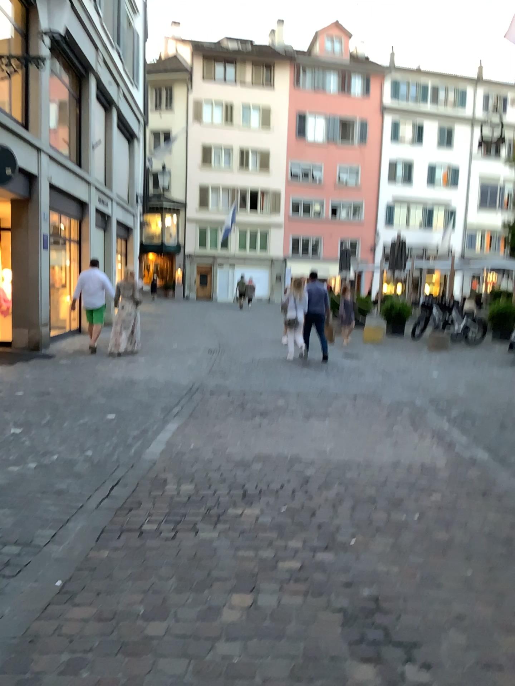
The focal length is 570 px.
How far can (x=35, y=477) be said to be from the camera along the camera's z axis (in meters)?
4.03

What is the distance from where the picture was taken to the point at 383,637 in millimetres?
2219

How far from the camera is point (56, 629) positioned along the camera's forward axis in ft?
7.45

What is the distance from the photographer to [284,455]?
4.54 meters

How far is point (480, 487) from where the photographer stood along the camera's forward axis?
3.80 metres

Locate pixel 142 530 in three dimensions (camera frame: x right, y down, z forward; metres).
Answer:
(-0.64, 1.09, 3.20)

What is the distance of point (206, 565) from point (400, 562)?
95 centimetres

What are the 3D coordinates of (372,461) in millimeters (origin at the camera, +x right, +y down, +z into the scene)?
(875, 944, 4309)

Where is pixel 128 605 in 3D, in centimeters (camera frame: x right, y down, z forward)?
(-54, 115, 244)

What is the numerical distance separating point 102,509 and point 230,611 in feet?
4.60

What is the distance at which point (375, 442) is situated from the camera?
15.7 feet

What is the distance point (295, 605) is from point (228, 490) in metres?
1.43

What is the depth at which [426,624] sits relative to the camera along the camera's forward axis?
7.68 ft

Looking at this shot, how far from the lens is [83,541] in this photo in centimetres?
309

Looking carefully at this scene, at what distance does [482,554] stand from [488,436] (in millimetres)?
1818

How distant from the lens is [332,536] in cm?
311
